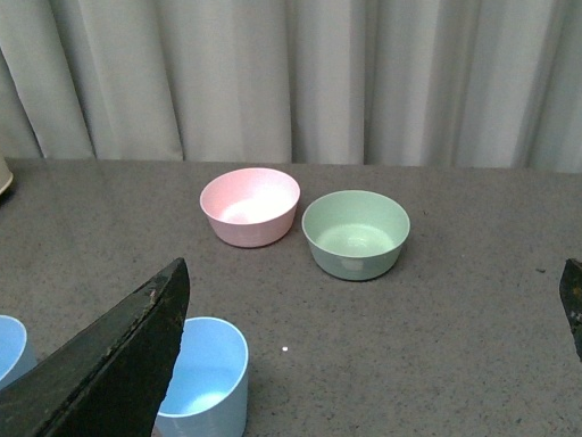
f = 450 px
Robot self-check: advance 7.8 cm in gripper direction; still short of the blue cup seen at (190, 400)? Yes
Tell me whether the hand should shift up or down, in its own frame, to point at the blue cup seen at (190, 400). In gripper coordinates, the vertical direction toward the blue cup seen at (190, 400) is down.
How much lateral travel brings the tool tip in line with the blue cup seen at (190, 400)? For the blue cup seen at (190, 400): 12.1 cm to the left.
